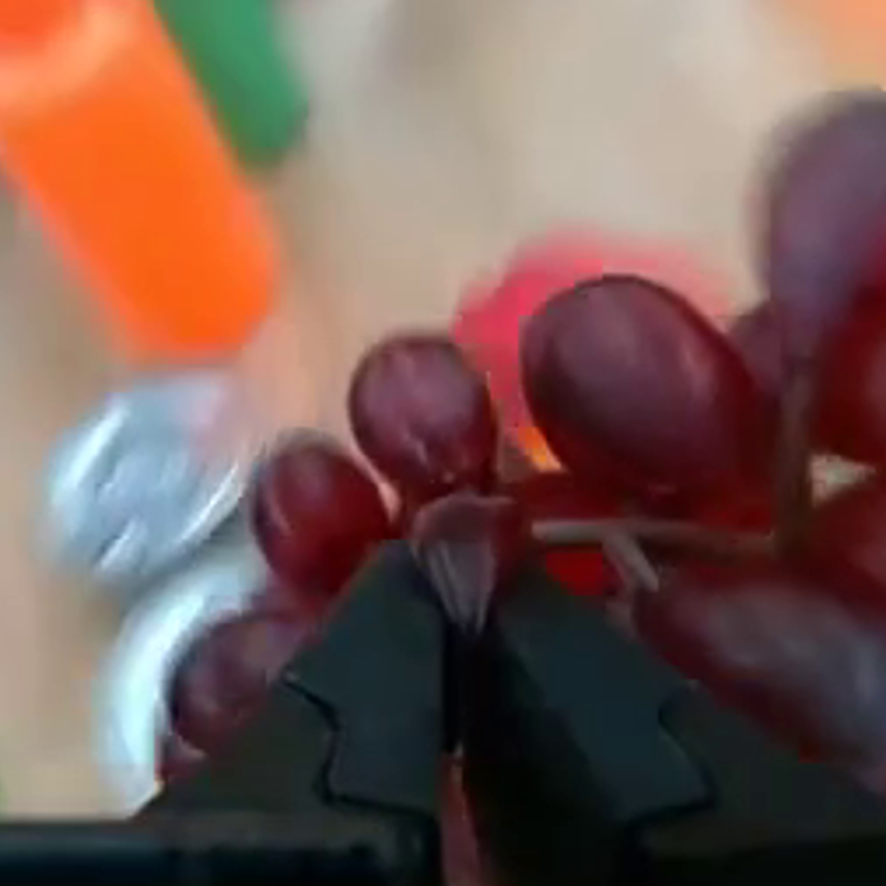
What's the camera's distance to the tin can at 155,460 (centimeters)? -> Around 38.9 centimeters.
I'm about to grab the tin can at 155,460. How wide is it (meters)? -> Somewhere near 0.085 meters.
